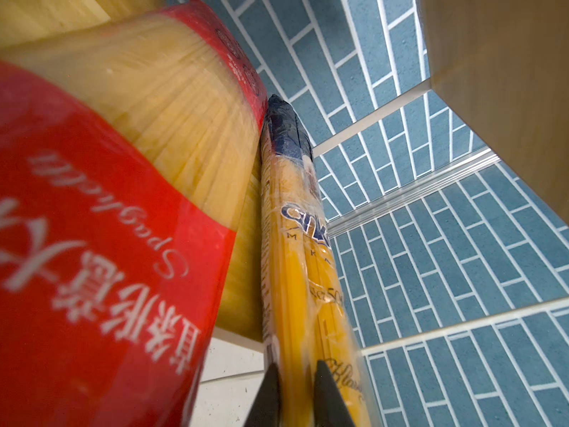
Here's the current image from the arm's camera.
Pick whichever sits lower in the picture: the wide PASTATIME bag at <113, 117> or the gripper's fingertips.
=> The gripper's fingertips.
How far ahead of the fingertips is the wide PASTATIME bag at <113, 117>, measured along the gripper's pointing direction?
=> 1.4cm.
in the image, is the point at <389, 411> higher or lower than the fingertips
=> Lower.
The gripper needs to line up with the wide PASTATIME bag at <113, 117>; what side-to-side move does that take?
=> 5.4cm left.
